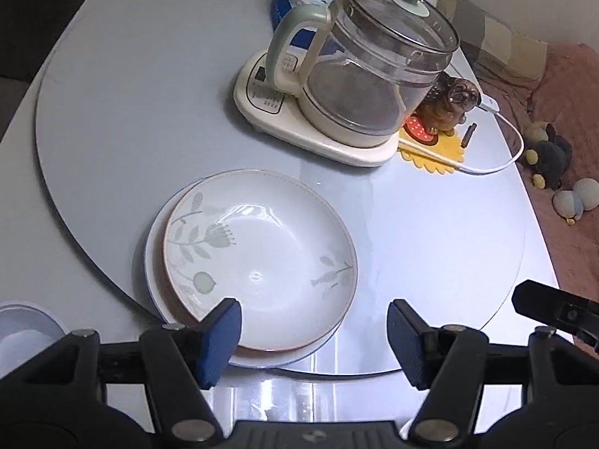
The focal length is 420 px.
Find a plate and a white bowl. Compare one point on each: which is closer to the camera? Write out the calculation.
Plate: at (254, 237), depth ~ 41.1 cm
White bowl: at (11, 332), depth ~ 30.4 cm
Compare the depths: 30.4 < 41.1
Closer: white bowl
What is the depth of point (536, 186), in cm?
144.4
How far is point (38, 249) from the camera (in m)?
0.362
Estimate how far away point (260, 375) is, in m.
0.383
